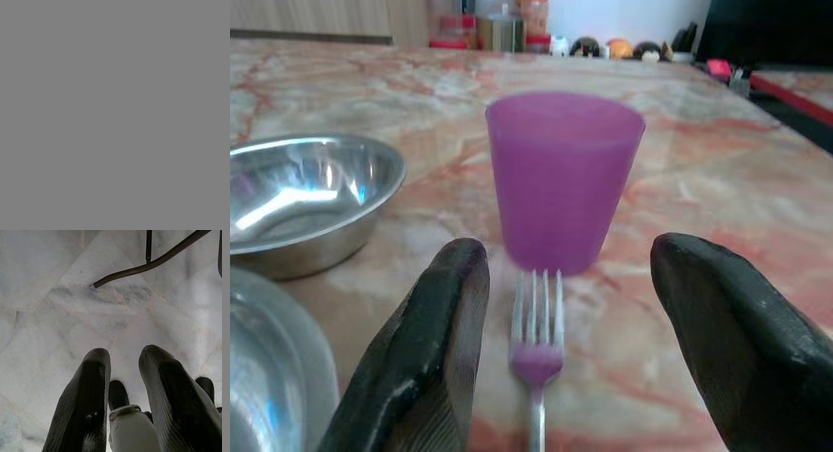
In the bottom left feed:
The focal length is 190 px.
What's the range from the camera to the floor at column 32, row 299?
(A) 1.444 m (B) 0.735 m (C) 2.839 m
(B) 0.735 m

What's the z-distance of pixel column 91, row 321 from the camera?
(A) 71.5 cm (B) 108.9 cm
(A) 71.5 cm

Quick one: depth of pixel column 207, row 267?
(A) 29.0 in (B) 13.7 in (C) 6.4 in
(A) 29.0 in

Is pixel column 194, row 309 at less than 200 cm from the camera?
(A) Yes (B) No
(A) Yes

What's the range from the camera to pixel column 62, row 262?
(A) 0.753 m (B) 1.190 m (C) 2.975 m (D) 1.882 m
(A) 0.753 m

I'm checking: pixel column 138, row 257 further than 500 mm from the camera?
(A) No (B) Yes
(B) Yes

